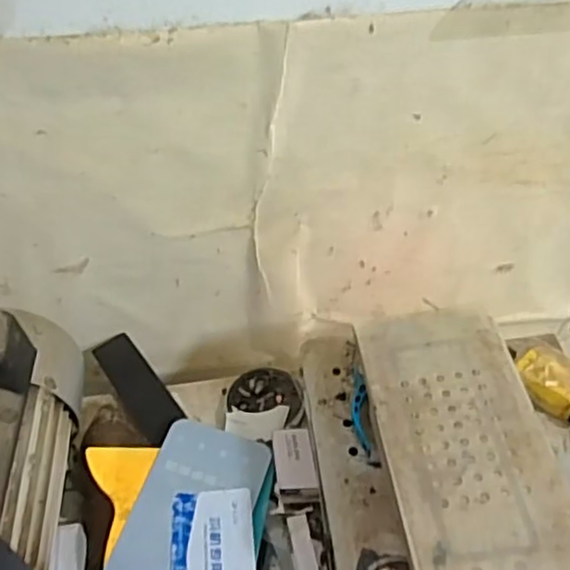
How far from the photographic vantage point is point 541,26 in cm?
43.3

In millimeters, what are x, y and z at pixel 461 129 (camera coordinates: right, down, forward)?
(123, -109, 479)

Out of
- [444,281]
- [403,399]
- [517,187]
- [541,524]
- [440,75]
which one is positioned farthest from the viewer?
[444,281]

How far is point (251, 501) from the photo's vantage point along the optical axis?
0.455 meters

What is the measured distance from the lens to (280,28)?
0.412 m

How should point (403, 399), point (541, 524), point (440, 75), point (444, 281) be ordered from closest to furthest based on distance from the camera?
point (541, 524) → point (403, 399) → point (440, 75) → point (444, 281)

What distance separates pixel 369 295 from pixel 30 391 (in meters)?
0.294

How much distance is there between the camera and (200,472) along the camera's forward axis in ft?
1.541

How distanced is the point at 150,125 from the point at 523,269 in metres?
0.335

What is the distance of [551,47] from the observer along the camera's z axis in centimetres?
44.3

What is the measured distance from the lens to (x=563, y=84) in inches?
18.22

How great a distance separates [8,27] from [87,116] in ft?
0.230

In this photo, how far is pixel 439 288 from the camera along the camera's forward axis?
588mm

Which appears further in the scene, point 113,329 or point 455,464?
point 113,329

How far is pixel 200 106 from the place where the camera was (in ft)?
1.450

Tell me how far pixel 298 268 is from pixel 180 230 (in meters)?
0.104

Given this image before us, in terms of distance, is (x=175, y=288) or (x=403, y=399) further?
(x=175, y=288)

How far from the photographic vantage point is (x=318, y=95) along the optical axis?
1.469ft

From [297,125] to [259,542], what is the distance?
281 millimetres

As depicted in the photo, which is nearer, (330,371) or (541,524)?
(541,524)

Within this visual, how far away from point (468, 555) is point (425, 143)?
281 millimetres

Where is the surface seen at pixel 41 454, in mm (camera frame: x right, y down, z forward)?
(-150, 104, 404)

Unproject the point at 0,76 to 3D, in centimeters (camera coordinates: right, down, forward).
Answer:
(-18.0, -13.2, 41.5)
